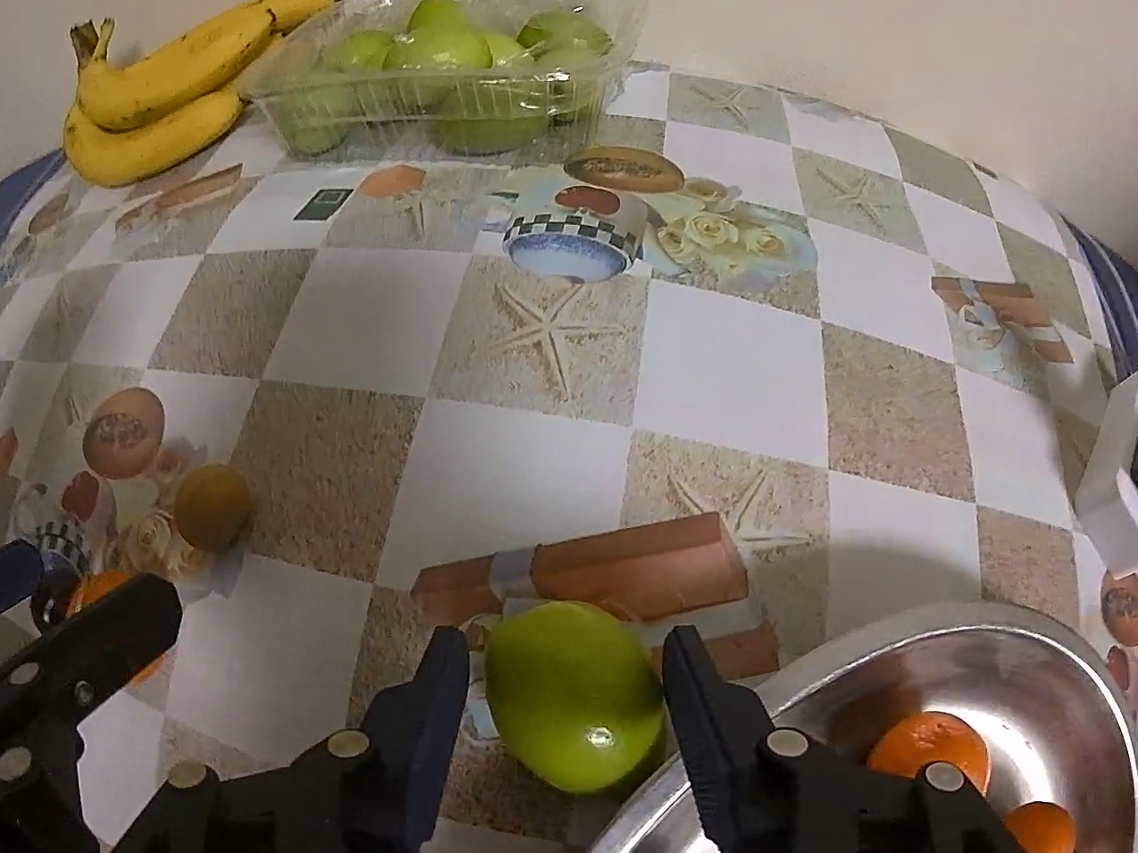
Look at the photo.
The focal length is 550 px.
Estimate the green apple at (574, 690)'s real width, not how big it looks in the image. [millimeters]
Best guess: 38 mm.

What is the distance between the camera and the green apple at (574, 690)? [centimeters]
About 11.2 cm.

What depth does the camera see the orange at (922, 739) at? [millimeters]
112 mm, roughly.

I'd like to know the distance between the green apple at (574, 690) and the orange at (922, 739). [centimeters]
That's roughly 9.6 cm.

